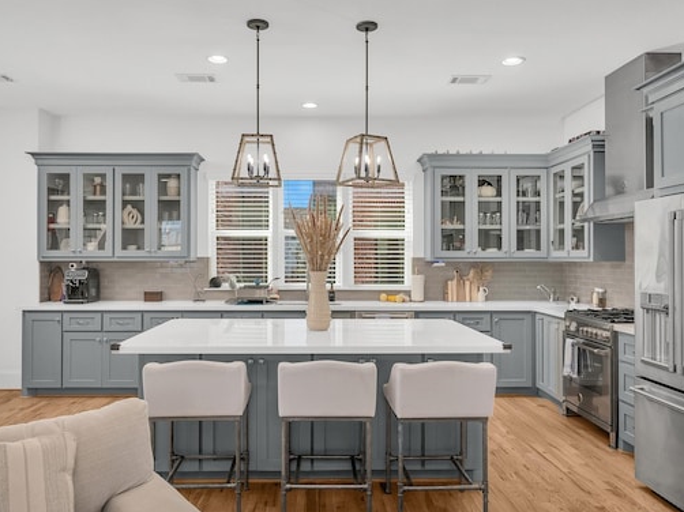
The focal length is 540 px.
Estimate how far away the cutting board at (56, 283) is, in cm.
612.5
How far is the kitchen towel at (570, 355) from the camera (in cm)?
472.7
